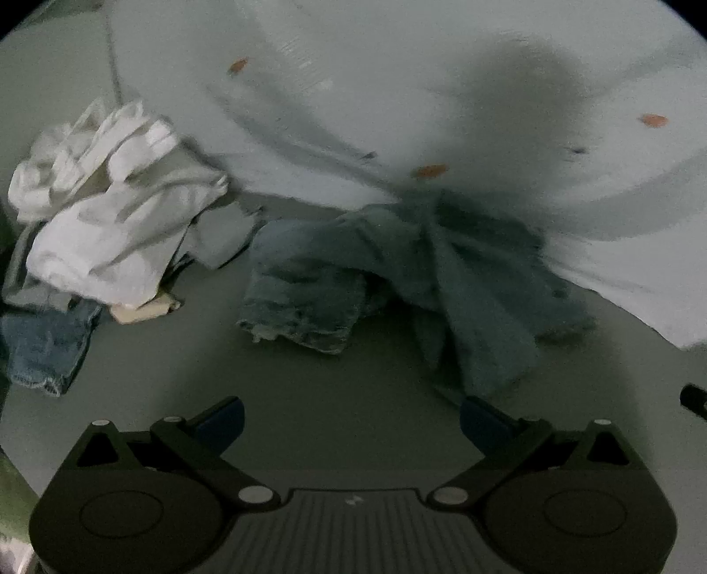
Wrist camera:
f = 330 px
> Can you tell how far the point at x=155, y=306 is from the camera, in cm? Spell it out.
Forty-one centimetres
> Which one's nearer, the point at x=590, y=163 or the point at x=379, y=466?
The point at x=379, y=466
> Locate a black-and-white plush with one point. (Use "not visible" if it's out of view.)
not visible
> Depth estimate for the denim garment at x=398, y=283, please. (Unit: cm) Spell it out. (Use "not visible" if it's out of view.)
Forty centimetres
